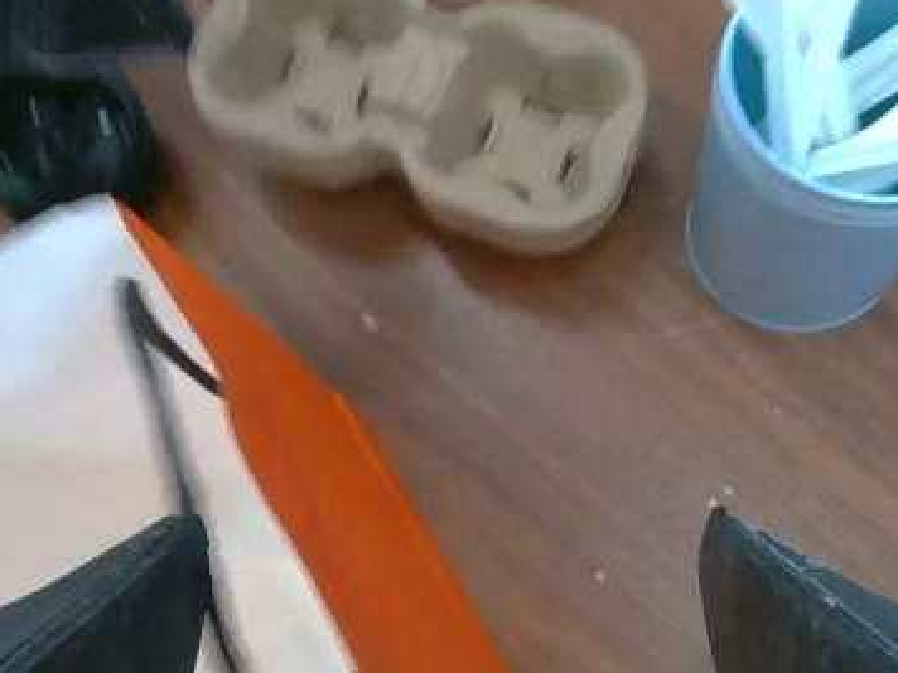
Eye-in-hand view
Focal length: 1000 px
Q: To push the cup seen at (795, 253) closer to the black lid seen at (49, 142), which way in the camera image should the gripper shove it, right or left?
A: Left.
Q: Suppose a detector swapped the horizontal pixel positions of the cup seen at (795, 253) and the black lid seen at (49, 142), with x growing rightward. Would the x-value it gives the cup seen at (795, 253) be too small or too large?
A: Too small.
